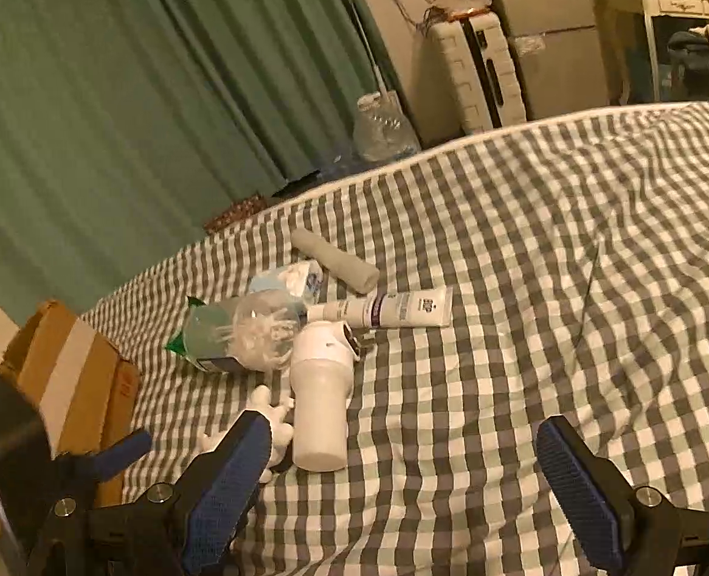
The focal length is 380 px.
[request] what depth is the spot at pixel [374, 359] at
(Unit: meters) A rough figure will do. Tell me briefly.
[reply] The depth of the spot at pixel [374, 359] is 0.25m.
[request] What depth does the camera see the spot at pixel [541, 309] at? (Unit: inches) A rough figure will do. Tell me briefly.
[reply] The depth of the spot at pixel [541, 309] is 9in.
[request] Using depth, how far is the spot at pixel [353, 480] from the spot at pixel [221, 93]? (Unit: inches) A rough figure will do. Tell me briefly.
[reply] The spot at pixel [353, 480] and the spot at pixel [221, 93] sit about 81in from each other.
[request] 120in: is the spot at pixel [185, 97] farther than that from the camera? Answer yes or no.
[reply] No
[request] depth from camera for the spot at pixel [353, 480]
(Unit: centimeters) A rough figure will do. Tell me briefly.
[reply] The camera sees the spot at pixel [353, 480] at a depth of 20cm.
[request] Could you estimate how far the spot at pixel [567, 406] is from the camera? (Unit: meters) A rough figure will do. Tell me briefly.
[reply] From the viewpoint of this photo, the spot at pixel [567, 406] is 0.17m away.
